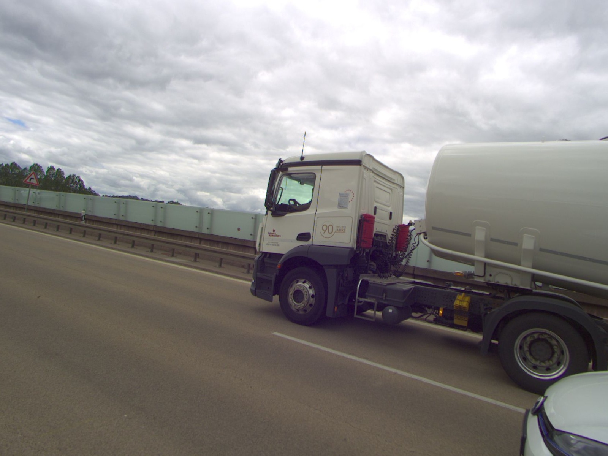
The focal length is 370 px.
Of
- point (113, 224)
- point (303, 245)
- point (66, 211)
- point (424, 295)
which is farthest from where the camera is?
point (66, 211)

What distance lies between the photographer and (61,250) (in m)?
13.2

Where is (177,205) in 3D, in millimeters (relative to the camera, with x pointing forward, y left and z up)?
(16359, 5381, 925)

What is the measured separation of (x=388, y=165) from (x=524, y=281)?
2670 mm

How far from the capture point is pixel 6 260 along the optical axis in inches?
377

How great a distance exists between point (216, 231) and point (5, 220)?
16.6m

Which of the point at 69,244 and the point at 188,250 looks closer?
the point at 188,250

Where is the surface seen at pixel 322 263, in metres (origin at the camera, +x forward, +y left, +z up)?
(6.69, -0.33, -0.60)

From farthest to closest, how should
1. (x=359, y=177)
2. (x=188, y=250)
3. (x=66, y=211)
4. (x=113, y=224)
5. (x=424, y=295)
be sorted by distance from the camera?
1. (x=66, y=211)
2. (x=113, y=224)
3. (x=188, y=250)
4. (x=359, y=177)
5. (x=424, y=295)

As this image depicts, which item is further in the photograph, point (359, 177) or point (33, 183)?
point (33, 183)

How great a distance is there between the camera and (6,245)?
12614 millimetres

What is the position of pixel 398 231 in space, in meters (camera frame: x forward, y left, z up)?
(6.65, -1.71, -0.07)

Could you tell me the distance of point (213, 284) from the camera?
1005 centimetres

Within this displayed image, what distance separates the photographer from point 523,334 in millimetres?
4542

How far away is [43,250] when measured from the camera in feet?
41.0

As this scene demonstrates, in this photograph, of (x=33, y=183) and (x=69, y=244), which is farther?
(x=33, y=183)

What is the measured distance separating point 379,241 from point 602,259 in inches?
115

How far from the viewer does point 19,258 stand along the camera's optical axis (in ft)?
33.3

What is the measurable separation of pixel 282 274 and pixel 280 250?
0.44 meters

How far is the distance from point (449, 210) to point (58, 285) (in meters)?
7.21

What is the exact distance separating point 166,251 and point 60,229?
9486 millimetres

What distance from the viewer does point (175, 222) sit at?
16.5 meters

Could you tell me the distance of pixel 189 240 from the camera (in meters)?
16.0
